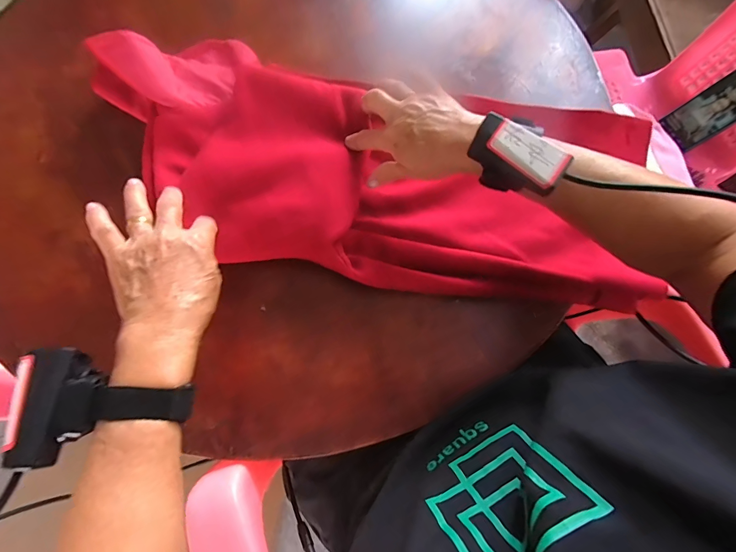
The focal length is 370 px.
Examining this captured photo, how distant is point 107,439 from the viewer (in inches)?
9.00

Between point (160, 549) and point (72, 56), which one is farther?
point (72, 56)

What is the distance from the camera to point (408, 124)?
341mm

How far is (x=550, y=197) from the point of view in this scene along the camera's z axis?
313mm

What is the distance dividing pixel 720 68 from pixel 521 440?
0.752 metres

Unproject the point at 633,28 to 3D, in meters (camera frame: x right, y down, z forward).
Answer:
(0.646, -0.602, 0.889)

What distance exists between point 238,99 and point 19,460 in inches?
14.56

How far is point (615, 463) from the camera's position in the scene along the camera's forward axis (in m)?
0.195

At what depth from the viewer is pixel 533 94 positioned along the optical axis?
0.471 meters

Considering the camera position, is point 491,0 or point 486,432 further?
point 491,0

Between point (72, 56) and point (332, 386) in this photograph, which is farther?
point (72, 56)

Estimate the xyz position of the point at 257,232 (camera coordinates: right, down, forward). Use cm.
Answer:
(-11.0, -4.3, 36.0)

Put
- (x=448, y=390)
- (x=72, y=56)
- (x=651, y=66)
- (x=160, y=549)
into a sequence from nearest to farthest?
(x=160, y=549)
(x=448, y=390)
(x=72, y=56)
(x=651, y=66)

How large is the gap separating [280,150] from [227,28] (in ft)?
0.760

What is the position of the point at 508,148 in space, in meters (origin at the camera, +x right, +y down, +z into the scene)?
(0.101, -0.091, 0.261)

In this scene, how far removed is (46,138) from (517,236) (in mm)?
548

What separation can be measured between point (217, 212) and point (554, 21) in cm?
51.5

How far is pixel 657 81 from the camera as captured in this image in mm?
671

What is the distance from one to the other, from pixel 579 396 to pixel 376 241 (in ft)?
0.715

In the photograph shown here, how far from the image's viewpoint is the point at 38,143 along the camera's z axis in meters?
0.419

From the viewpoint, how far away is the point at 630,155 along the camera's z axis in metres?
0.417

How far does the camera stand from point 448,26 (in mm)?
487

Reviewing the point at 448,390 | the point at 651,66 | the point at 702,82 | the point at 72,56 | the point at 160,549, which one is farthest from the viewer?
the point at 651,66
